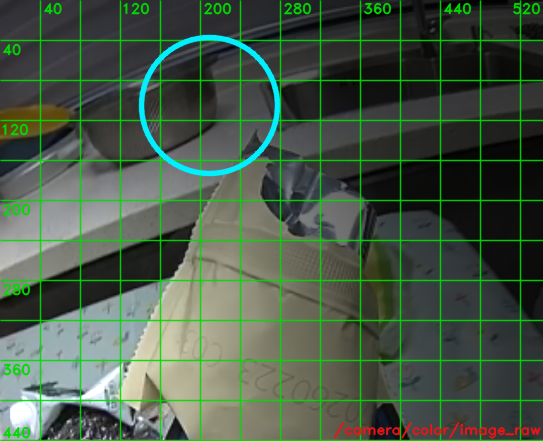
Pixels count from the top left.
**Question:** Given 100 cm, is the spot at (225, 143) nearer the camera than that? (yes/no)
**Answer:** Yes

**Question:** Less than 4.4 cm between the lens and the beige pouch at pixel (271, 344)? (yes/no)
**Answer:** No

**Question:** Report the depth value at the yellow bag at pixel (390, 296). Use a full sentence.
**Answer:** The distance from the camera to the yellow bag at pixel (390, 296) comes out to 28 cm.

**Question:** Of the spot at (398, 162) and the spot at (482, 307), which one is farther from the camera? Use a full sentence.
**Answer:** Looking at the spot at (482, 307) and the spot at (398, 162), the one further back is the spot at (398, 162).

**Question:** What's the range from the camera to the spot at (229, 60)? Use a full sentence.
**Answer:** The distance between the lens and the spot at (229, 60) is 100 cm.

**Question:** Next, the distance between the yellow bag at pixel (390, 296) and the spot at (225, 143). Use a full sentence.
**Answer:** The real-world distance between the yellow bag at pixel (390, 296) and the spot at (225, 143) is approximately 41 cm.

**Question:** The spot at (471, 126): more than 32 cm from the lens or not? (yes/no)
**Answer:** Yes

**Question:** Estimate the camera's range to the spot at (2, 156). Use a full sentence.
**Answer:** Along the camera's viewing axis, the spot at (2, 156) is 77 cm out.

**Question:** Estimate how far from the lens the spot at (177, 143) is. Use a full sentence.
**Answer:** The range from the camera to the spot at (177, 143) is 68 cm.

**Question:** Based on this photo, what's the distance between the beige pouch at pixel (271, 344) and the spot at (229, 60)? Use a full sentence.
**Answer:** The 3D distance between the beige pouch at pixel (271, 344) and the spot at (229, 60) comes to 100 cm.

